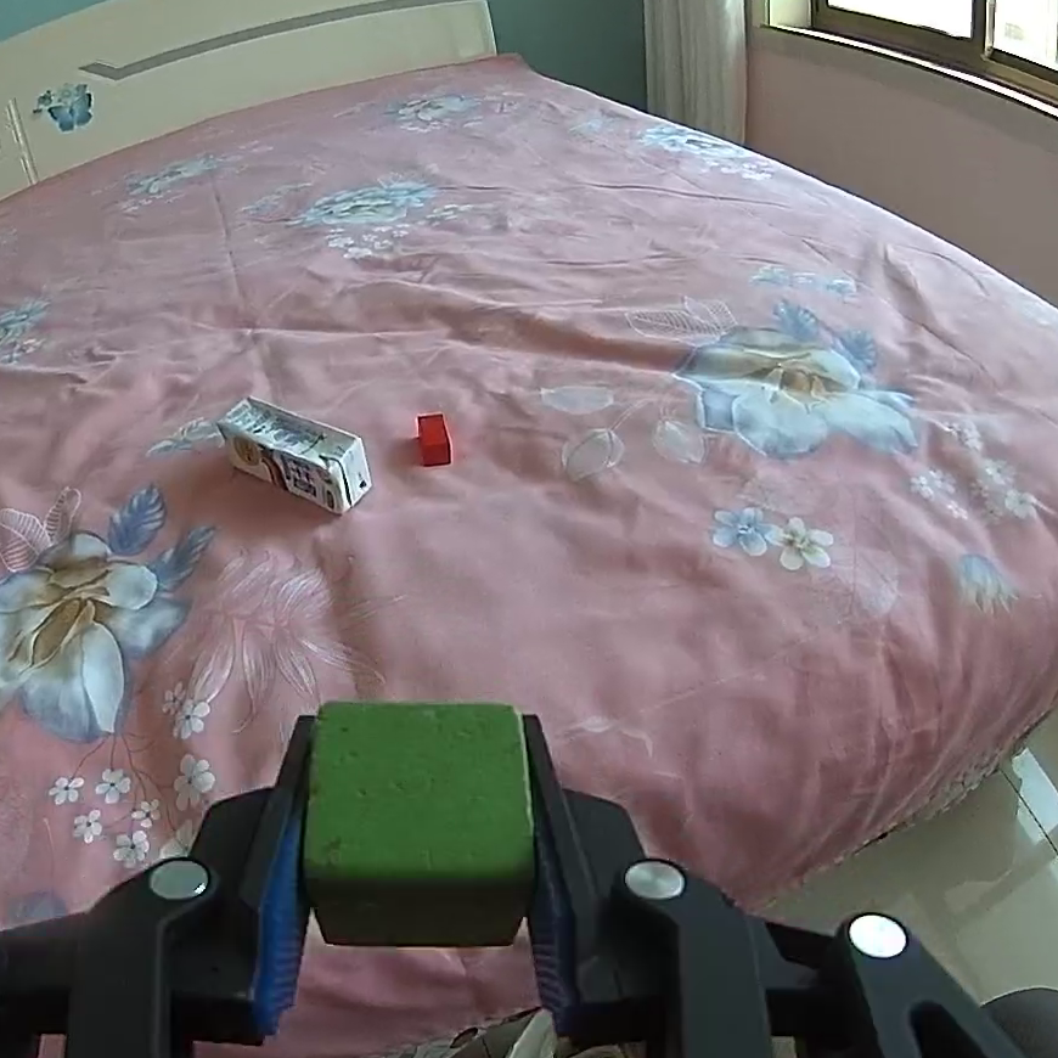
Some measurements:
- gripper aperture needed for the green sponge? Don't use digits.
- twenty-nine millimetres
- Where along the depth axis is the green sponge, counting from the camera? Don't use digits.
- ninety-one millimetres
